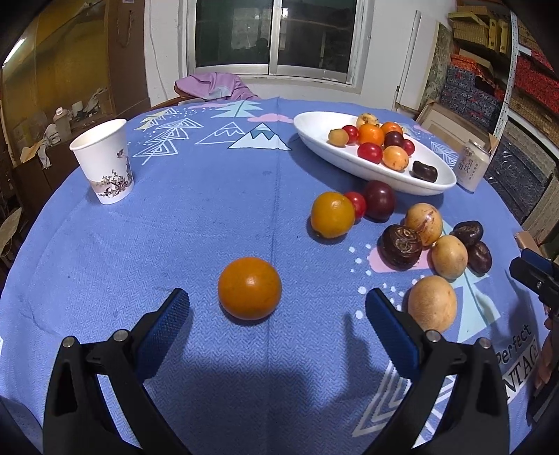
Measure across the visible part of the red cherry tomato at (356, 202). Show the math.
Real size ≈ 2.4 cm
Endpoints: (351, 191), (363, 215)
Size in pixels = √((363 - 351)² + (215 - 191)²) = 27 px
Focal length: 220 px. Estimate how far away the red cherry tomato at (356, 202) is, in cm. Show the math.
Depth = focal length × real size / size in pixels = 220 × 2.4 / 27 = 19.6 cm
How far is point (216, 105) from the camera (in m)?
0.435
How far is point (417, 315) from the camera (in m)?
0.116
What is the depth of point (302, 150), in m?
0.293
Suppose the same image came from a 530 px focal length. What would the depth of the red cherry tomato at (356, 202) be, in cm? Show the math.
Depth = focal length × real size / size in pixels = 530 × 2.4 / 27 = 47.1 cm
